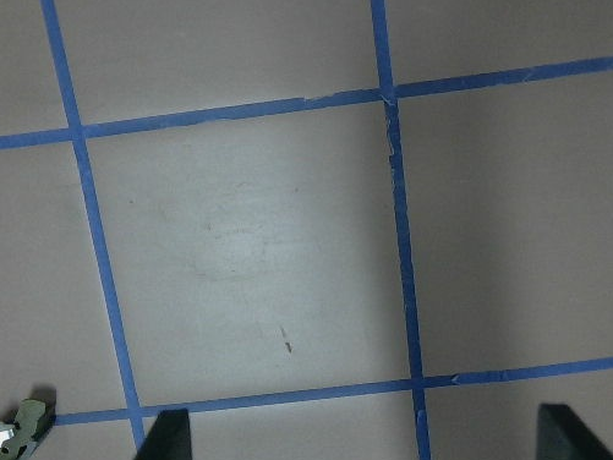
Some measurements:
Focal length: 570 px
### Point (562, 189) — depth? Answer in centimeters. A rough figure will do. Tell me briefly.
Point (562, 189) sits about 43 centimetres away.

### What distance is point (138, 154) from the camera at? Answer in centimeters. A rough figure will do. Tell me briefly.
Roughly 44 centimetres from the viewpoint.

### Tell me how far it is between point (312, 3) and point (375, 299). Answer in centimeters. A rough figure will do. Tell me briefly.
Somewhere around 23 centimetres.

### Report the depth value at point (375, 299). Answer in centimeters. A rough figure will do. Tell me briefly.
That's 46 centimetres.

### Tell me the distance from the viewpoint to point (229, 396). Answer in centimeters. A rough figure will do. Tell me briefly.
Estimated at 48 centimetres.

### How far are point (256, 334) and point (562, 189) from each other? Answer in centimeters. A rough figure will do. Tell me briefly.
Roughly 27 centimetres in a straight line.

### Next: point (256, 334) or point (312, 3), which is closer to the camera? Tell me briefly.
Point (312, 3) is closer to the camera.

